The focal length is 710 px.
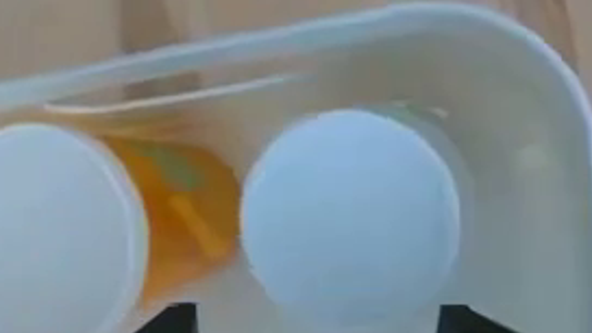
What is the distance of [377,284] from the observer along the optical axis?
0.11 metres

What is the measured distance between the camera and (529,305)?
0.576ft

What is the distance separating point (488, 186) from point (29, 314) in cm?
11.1

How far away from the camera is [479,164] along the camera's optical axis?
17.7 centimetres

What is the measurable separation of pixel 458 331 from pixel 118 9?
0.15 meters

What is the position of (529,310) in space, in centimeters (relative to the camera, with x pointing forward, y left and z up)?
(17.5, -5.8, -3.6)

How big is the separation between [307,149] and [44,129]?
0.05 m

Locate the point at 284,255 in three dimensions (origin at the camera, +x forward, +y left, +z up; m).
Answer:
(0.116, 0.002, -0.015)

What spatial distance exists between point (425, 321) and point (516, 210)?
37 millimetres

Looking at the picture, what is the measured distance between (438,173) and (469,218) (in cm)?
7.3

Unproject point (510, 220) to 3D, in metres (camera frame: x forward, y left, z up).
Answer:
(0.176, -0.053, -0.014)

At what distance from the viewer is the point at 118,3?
0.666 ft

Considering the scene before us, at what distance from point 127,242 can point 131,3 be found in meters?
0.10

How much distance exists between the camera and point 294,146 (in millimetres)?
115

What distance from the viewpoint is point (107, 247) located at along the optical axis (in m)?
0.13

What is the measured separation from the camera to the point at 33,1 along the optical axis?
210 mm

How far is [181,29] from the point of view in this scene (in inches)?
7.80

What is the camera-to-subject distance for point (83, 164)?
129mm
